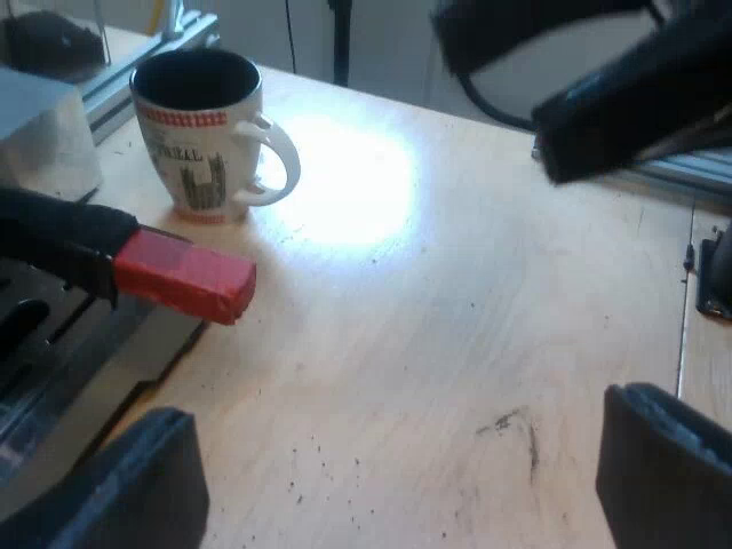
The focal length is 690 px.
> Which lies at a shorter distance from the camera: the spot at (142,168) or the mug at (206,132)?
The mug at (206,132).
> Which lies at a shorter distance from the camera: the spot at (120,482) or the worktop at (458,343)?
The spot at (120,482).
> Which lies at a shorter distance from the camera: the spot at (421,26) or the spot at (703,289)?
The spot at (703,289).
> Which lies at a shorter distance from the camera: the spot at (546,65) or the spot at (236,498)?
The spot at (236,498).
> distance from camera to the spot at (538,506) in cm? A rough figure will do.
35 cm.
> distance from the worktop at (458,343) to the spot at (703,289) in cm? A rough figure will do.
18 cm.
